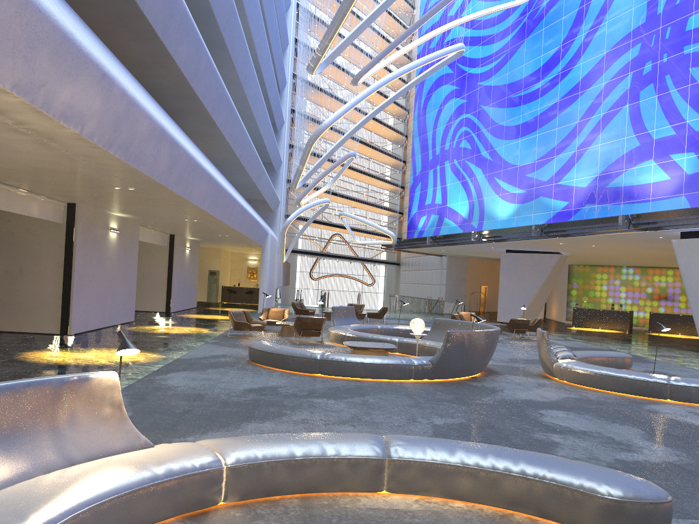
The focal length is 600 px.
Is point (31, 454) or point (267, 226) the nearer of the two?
point (31, 454)

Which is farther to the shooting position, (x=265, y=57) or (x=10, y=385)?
(x=265, y=57)

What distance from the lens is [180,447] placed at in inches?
186

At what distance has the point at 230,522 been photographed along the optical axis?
4.38 m

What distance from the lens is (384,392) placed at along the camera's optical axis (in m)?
9.97

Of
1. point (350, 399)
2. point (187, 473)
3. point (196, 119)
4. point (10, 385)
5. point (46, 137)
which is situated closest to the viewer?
point (10, 385)

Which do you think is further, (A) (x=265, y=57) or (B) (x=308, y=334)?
(A) (x=265, y=57)

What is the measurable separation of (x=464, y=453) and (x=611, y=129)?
2303cm

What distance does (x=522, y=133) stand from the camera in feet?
99.0

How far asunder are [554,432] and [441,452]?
329 centimetres

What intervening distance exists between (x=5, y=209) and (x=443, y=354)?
959 cm

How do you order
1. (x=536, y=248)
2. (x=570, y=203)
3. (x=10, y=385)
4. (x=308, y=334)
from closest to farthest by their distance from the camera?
(x=10, y=385) → (x=308, y=334) → (x=570, y=203) → (x=536, y=248)

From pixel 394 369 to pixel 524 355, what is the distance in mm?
7173

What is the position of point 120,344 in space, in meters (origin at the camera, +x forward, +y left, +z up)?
(4.71, 1.78, -0.48)

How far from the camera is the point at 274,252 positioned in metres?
36.1

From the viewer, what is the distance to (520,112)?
30.4 metres

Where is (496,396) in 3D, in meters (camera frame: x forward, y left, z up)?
(10.18, -2.47, -1.92)

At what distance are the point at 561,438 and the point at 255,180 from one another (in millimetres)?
21684

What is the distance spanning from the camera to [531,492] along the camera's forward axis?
471 cm

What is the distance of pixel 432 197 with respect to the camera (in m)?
38.9

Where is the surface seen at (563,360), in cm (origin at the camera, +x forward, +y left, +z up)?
(1251, -443, -161)

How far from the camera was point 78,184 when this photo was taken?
482 inches

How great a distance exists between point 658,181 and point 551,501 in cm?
2085
